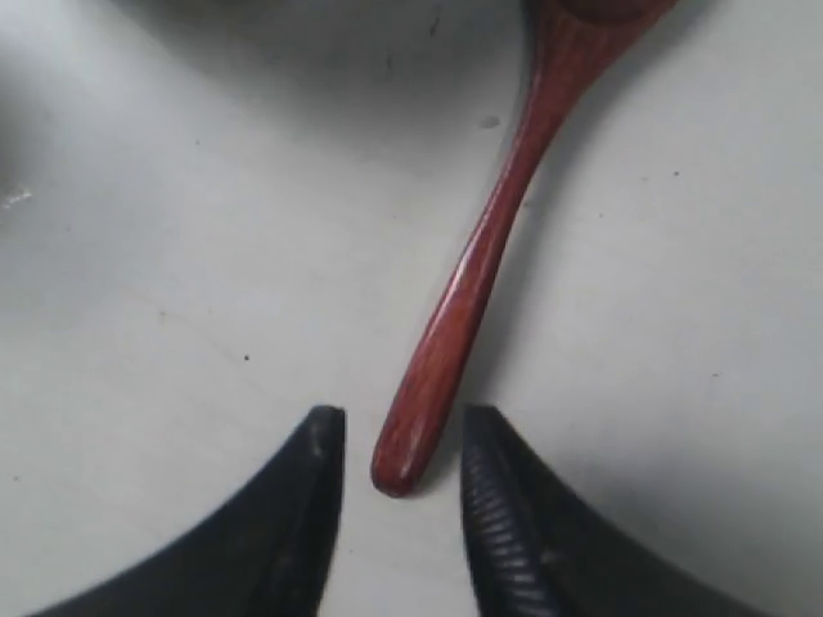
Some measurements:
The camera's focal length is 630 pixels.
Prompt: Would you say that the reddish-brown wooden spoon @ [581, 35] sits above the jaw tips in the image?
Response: Yes.

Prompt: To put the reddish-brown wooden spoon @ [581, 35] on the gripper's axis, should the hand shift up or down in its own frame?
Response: Go up.

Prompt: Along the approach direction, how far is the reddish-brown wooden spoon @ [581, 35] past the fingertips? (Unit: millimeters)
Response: That'd be 62 mm.

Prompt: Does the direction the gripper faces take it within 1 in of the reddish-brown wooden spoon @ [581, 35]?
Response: No.

